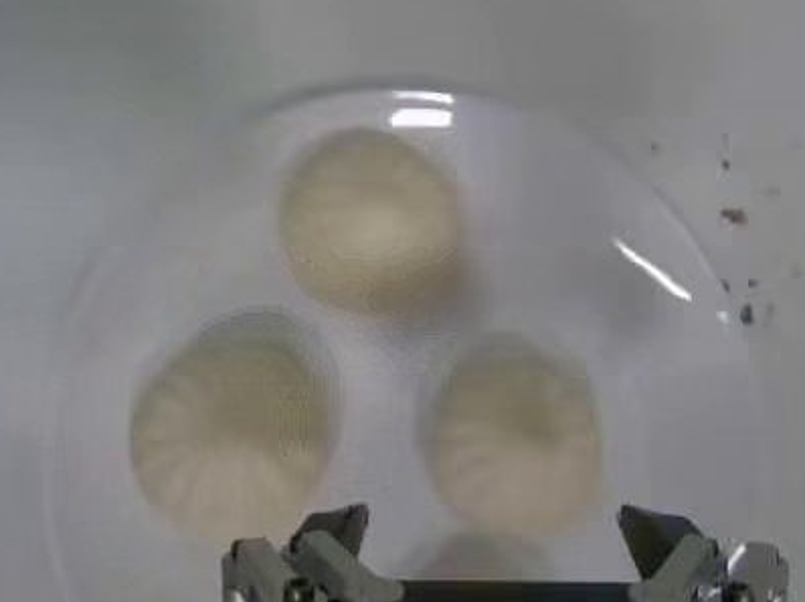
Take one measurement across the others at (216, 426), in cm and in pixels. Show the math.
Physical span ≈ 8.5 cm
Opposite edges: (130, 426), (332, 426)
Span in pixels = 332 − 130 = 202 px
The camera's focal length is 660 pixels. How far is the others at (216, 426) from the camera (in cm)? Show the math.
Distance from the camera = focal length × physical span ÷ span in pixels = 660 × 8.5 ÷ 202 = 27.8 cm
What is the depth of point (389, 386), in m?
0.303
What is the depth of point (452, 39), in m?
0.328
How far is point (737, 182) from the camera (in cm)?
34.7
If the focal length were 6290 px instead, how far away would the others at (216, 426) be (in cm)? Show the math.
Distance from the camera = focal length × physical span ÷ span in pixels = 6290 × 8.5 ÷ 202 = 264.7 cm
